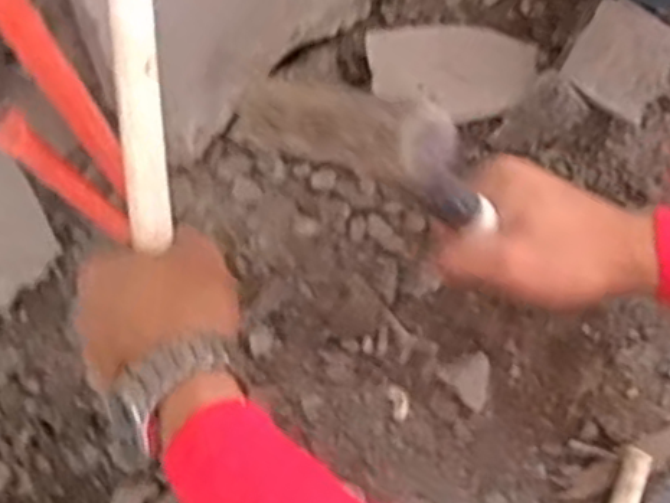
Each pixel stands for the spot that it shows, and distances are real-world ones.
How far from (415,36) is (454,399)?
0.32 m

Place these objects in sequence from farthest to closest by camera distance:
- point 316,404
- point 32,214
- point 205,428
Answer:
point 316,404 → point 32,214 → point 205,428

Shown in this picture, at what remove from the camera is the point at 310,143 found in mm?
381

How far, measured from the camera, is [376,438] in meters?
0.75

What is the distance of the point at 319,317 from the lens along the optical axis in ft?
2.60

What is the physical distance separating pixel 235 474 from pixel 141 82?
187mm

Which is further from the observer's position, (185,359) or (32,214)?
(32,214)

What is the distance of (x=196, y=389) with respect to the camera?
1.279 ft

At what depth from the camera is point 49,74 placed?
0.52m

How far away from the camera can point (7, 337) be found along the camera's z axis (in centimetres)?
76.3

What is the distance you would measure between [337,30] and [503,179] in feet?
1.36

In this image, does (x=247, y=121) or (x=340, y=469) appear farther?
(x=247, y=121)

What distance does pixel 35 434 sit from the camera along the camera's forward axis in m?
0.74

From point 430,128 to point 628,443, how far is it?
0.50 meters

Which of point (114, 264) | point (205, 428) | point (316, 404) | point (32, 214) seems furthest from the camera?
point (316, 404)

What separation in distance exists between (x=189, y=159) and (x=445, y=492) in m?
0.36

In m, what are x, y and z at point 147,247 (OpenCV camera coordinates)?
(-0.091, -0.002, 0.444)

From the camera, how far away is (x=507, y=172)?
45.8 cm

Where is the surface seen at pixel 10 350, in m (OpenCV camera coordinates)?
(-0.267, 0.082, 0.759)

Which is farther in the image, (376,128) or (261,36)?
(261,36)

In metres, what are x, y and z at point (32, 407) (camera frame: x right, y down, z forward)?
(-0.245, 0.126, 0.745)

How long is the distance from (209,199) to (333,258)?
122 millimetres

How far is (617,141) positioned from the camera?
822 mm
